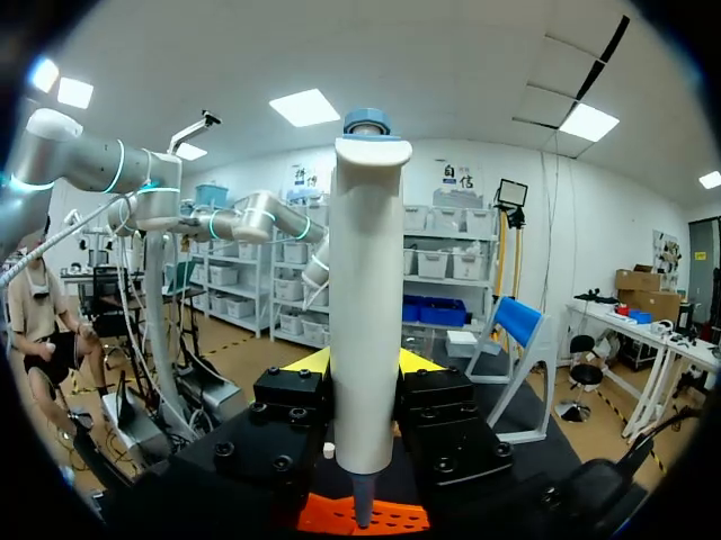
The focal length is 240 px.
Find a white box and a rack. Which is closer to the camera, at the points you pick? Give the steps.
White box: pixel (432, 261), depth ≈ 201.9 cm
Rack: pixel (256, 323), depth ≈ 267.0 cm
Comparison: 201.9 < 267.0
Closer to the camera: white box
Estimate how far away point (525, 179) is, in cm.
227.2
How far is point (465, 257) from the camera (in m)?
1.94
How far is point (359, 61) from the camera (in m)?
1.41
